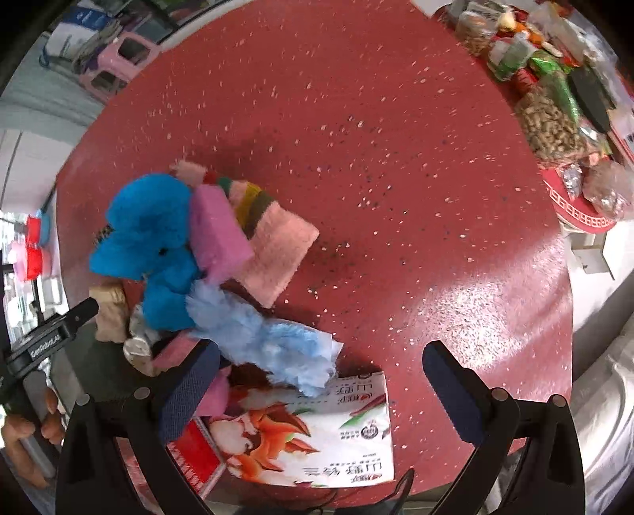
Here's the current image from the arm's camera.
From the light blue fluffy cloth at x=270, y=341 to the printed carton at x=305, y=436 it is 7.5 centimetres.
The distance between the lens and the light blue fluffy cloth at x=270, y=341 is 16.9 centimetres.
Weighing the printed carton at x=305, y=436 against the spot at pixel x=489, y=327 for camera distance, the nearer is the printed carton at x=305, y=436.
Of the spot at pixel x=492, y=164 and the spot at pixel x=131, y=174, the camera is closer to the spot at pixel x=492, y=164.
The camera sees the spot at pixel x=517, y=362 at a depth of 16.3 centimetres.
